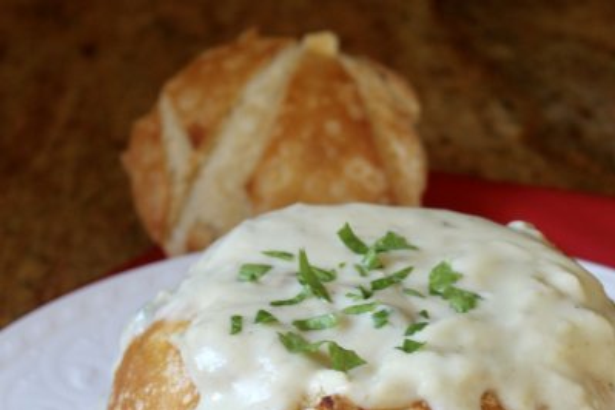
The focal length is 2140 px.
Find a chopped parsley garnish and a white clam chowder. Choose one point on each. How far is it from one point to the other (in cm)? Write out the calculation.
Chopped parsley garnish: at (333, 350), depth ~ 51.0 cm
White clam chowder: at (398, 356), depth ~ 51.1 cm
Difference across the image ~ 1.5 cm
Depth difference = 51.1 - 51.0 = 0.1 cm
Distance = sqrt(difference across the image**2 + depth difference**2) = sqrt(1.5**2 + 0.1**2) = 1.5 cm
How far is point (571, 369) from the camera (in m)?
0.527
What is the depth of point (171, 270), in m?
0.672
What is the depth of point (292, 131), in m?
0.715
